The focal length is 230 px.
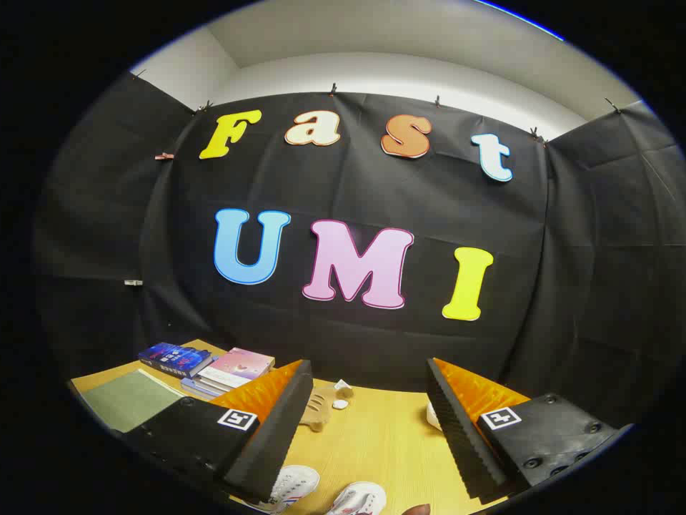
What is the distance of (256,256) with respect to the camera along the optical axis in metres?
0.86

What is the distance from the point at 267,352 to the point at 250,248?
479mm

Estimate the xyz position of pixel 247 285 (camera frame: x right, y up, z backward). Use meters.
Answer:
(-0.380, -0.123, -0.869)

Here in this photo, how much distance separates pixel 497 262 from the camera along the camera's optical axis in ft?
2.45

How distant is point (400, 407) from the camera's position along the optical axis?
54.6 cm

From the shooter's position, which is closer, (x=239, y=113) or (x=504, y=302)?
(x=504, y=302)

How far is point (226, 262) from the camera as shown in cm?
88.2

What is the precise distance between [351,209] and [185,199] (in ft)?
2.73

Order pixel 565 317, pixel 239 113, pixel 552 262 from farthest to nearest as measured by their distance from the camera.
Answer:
1. pixel 239 113
2. pixel 552 262
3. pixel 565 317

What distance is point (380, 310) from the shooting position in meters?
0.80

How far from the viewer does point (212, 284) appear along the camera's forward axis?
0.90 metres

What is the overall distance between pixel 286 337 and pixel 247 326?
0.18 meters

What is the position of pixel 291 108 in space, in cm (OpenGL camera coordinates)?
(-26.7, 79.3, -86.5)

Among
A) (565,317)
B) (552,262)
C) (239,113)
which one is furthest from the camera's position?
(239,113)

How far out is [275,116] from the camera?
874mm

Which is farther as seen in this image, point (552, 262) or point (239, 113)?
point (239, 113)

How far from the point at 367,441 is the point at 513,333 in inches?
29.50

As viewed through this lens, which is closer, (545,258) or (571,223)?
(571,223)

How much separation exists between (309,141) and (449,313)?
943mm

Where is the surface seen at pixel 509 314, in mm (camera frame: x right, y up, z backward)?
(652, -257, -735)

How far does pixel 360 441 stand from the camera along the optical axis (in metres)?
0.39

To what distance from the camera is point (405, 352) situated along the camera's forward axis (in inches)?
30.68

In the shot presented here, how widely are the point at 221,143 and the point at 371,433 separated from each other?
1.41 m
